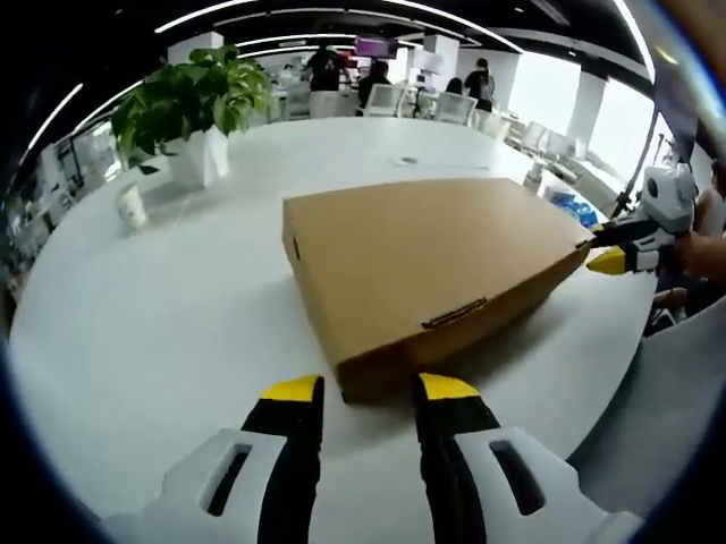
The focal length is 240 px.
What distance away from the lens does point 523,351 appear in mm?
203

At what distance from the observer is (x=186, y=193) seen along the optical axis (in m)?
0.386

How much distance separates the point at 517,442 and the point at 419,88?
414.9 centimetres

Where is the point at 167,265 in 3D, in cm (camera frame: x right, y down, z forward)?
(-28.5, -0.6, 24.6)

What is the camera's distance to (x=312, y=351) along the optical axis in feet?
0.643

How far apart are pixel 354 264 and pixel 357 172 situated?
0.369m

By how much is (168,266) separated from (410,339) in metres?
0.332

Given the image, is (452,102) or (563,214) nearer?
(563,214)

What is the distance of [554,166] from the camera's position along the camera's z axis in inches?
102.09

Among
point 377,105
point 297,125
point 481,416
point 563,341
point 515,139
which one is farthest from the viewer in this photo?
point 515,139

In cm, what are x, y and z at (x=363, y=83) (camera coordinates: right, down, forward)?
(-8.5, -210.2, 209.9)

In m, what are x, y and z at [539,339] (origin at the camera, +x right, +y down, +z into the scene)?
(0.189, 0.078, 0.213)

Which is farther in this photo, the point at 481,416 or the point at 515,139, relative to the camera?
the point at 515,139

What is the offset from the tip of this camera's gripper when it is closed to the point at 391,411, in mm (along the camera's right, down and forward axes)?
(19, 61, 40)

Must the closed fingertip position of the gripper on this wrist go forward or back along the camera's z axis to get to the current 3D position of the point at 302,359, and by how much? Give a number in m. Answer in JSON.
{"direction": "forward", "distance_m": 0.066}

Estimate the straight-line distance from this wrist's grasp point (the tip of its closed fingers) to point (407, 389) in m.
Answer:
0.079

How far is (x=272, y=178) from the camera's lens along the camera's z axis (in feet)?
1.373

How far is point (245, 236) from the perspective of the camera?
294 mm

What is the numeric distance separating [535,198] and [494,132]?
416.0cm

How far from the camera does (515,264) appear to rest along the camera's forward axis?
0.141m

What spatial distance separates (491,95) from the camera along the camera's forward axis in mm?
2499

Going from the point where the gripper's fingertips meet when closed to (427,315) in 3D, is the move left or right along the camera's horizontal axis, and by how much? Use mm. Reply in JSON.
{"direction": "right", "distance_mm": 30}

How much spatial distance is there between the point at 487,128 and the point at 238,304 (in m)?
4.092

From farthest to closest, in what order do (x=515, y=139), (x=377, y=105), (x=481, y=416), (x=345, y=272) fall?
(x=515, y=139)
(x=377, y=105)
(x=345, y=272)
(x=481, y=416)

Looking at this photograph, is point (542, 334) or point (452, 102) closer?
point (542, 334)

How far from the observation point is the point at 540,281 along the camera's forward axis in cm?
14.6

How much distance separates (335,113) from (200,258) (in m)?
2.805
